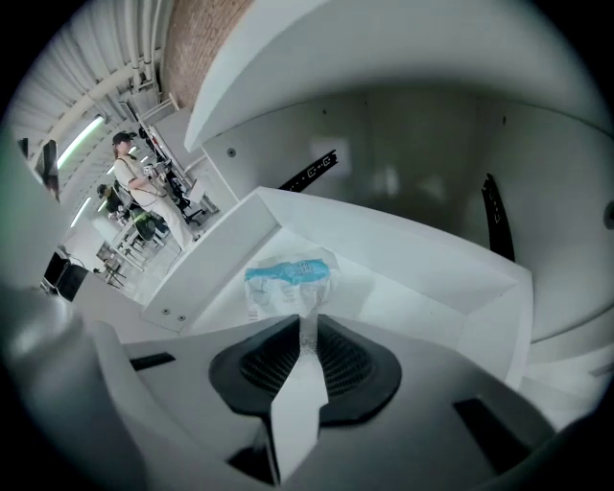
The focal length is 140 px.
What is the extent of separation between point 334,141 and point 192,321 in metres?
0.518

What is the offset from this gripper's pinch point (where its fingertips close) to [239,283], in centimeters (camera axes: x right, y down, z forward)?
(-11.0, 1.3, 12.1)

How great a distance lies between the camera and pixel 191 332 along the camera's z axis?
184 millimetres

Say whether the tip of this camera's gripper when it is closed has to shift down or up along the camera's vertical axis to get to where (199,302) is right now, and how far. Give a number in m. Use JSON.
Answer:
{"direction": "down", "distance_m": 0.048}

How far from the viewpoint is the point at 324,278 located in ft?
0.384

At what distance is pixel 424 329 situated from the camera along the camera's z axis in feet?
0.370

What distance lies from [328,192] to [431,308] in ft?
1.201

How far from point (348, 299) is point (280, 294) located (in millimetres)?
85

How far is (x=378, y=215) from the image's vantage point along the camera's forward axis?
0.403 feet

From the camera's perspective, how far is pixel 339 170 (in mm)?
398

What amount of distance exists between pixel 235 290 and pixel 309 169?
0.308 m

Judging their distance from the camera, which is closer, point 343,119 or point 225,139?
point 225,139

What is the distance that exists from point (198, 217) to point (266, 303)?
2784 mm

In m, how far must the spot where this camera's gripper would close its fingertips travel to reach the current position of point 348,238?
0.098

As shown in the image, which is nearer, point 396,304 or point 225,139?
point 396,304

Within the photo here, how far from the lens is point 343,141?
0.362m

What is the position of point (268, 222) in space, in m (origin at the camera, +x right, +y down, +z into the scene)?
(-0.075, -0.042, 0.264)

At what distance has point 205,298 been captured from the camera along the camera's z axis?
0.709 feet

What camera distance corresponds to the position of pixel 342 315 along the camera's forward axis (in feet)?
0.495

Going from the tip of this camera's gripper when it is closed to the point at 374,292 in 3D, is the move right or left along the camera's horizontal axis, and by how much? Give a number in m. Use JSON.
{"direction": "right", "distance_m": 0.084}

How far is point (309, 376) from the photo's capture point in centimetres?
11.8

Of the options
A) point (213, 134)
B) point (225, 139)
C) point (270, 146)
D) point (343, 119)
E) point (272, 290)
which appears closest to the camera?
point (272, 290)

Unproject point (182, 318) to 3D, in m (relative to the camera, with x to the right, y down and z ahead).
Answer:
(-0.221, 0.131, 0.191)

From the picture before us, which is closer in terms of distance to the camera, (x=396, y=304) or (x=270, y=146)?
(x=396, y=304)

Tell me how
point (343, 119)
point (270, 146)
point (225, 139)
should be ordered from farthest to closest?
point (343, 119)
point (270, 146)
point (225, 139)

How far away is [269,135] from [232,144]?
7.3 cm

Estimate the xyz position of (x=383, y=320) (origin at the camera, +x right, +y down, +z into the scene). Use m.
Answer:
(0.079, 0.081, 0.133)
